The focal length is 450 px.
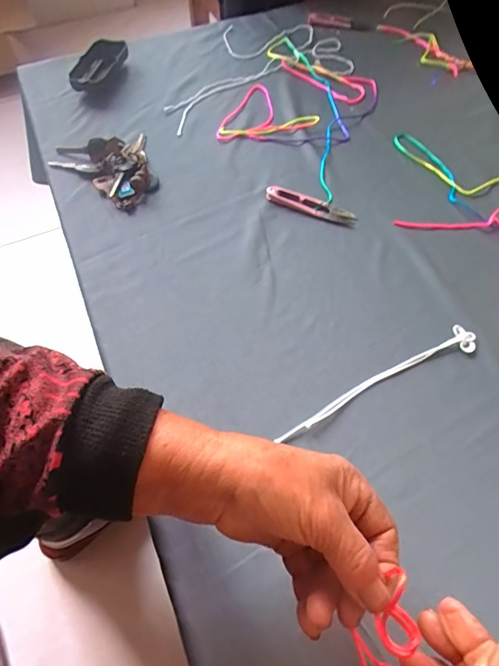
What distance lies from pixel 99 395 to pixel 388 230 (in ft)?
1.160

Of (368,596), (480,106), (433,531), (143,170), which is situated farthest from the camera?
(480,106)

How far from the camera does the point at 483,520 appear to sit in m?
0.327

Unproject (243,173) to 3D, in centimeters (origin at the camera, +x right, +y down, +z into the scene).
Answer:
(-0.7, -19.1, 53.6)

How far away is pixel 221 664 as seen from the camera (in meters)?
0.280

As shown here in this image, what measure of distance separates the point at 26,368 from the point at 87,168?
0.370 m

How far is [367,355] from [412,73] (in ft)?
1.611

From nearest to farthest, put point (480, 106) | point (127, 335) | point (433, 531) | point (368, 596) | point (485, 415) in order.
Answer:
point (368, 596), point (433, 531), point (485, 415), point (127, 335), point (480, 106)

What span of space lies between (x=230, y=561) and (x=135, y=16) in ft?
7.067

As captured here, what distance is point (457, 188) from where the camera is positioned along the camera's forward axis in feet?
1.682

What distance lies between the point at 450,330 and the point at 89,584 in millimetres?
646

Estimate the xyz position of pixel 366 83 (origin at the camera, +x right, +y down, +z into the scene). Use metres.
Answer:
(0.167, -0.357, 0.637)

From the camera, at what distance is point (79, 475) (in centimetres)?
24.2

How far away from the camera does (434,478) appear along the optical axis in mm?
340

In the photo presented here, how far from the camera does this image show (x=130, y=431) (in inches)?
9.69

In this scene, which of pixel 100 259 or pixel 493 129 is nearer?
pixel 100 259

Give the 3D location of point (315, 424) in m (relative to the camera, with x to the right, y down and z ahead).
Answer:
(0.053, 0.074, 0.363)

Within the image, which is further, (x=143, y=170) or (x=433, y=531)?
(x=143, y=170)

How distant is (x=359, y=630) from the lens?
291mm

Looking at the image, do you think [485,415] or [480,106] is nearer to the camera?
[485,415]

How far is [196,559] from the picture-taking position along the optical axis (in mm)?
315

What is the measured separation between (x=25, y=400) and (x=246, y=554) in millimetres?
185

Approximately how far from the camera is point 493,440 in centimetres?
35.8
